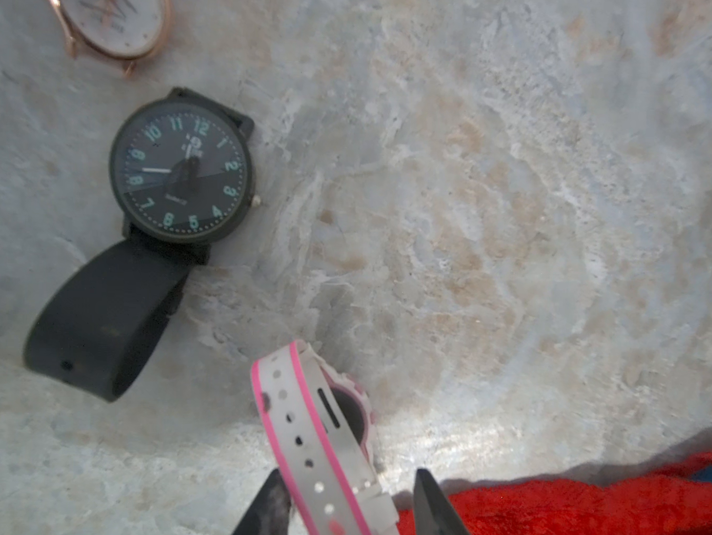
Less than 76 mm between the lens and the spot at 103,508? no
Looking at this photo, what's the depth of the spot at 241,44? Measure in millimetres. about 115 mm
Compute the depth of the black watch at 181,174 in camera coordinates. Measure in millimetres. about 105 mm
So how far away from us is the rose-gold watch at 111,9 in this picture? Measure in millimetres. about 98 mm
